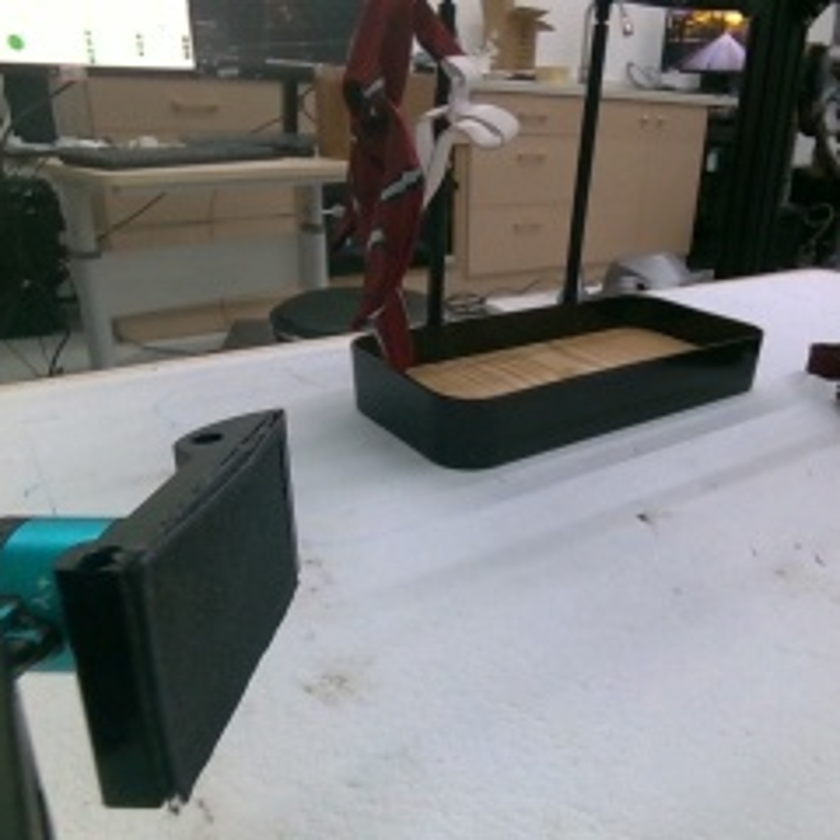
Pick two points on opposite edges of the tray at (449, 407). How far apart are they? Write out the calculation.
Physical size ≈ 19.8 cm
Opposite edges: (361, 412), (759, 349)
Apparent size = √((759 − 361)² + (412 − 349)²) = 403 px
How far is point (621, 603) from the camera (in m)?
0.220
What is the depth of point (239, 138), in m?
1.754
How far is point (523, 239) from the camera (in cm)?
331.5
